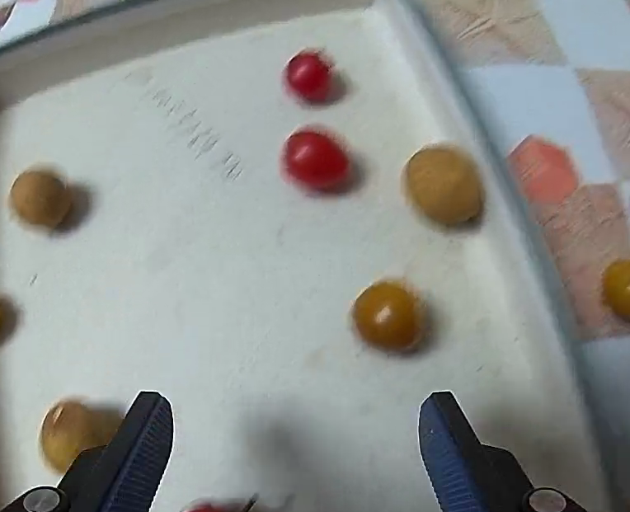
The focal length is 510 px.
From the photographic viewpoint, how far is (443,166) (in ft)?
0.536

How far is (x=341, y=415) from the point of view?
0.156m

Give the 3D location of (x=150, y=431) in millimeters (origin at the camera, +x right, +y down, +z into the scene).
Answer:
(-34, 37, 98)

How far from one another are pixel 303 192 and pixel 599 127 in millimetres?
138

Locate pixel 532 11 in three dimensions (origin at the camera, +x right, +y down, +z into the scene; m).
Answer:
(0.114, -0.127, 0.226)

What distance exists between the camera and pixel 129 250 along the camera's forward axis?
179mm

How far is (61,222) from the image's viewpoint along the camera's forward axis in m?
0.184

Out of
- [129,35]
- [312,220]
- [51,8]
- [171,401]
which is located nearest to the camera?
[171,401]

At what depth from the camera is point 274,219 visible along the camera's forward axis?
0.596ft

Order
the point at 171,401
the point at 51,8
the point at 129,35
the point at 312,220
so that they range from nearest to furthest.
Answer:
the point at 171,401 < the point at 312,220 < the point at 129,35 < the point at 51,8

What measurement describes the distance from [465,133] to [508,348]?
7.6 centimetres

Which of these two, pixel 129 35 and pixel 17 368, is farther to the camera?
pixel 129 35

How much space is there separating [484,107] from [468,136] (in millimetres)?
46

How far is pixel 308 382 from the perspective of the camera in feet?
0.525

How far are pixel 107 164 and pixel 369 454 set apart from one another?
14.9 cm

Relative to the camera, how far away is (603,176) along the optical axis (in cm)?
19.0

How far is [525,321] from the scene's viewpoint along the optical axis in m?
0.156

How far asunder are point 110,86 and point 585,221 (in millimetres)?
213

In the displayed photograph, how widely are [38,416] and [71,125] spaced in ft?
0.412

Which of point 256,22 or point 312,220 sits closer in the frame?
point 312,220

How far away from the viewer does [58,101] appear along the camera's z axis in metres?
0.209

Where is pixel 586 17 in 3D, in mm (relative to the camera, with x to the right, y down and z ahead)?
(148, -129, 226)

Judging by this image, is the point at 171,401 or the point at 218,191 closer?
the point at 171,401
